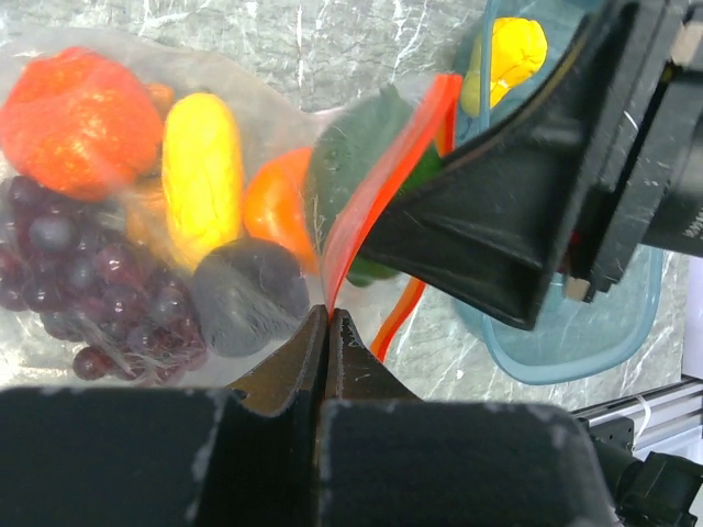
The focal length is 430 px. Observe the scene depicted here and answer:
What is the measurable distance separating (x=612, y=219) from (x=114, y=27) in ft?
1.034

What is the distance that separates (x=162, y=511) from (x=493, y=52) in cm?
41.8

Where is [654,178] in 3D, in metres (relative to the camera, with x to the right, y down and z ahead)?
(0.091, -0.026, 0.127)

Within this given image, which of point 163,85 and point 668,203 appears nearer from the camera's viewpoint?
point 668,203

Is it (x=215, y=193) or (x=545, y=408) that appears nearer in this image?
(x=545, y=408)

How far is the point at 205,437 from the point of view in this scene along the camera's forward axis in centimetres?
3.3

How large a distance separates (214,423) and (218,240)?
0.761 ft

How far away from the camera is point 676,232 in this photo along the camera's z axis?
142 mm

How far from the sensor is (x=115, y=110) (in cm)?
23.2

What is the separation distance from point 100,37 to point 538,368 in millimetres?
424

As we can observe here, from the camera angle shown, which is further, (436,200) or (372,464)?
(436,200)

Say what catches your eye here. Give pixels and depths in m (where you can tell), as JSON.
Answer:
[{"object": "clear bag", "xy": [274, 115]}, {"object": "dark rounded fruit", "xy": [248, 296], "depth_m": 0.264}]

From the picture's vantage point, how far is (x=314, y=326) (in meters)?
0.121

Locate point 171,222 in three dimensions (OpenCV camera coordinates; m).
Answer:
(-0.106, -0.026, 0.254)

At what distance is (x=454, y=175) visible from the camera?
147 millimetres

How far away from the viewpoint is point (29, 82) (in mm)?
226

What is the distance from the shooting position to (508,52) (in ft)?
1.205

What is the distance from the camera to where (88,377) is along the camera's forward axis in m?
0.276
